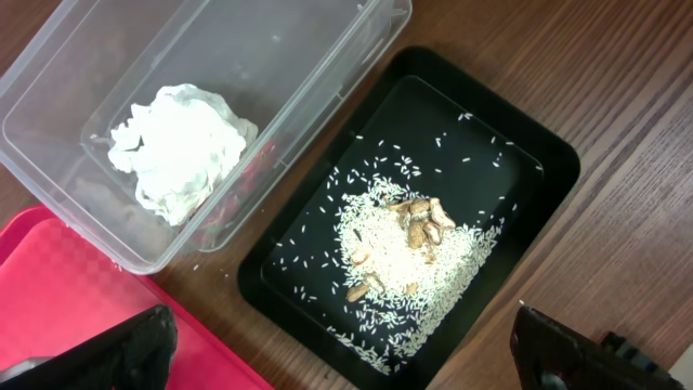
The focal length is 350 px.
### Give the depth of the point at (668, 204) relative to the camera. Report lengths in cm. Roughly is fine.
32 cm from the camera.

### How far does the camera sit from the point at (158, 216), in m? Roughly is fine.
Roughly 0.33 m from the viewpoint.

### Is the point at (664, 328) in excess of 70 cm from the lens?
No

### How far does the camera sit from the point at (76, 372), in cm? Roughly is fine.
6 cm from the camera.

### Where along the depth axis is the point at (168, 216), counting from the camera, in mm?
The point at (168, 216) sits about 326 mm away.

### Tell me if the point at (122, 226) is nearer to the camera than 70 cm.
Yes

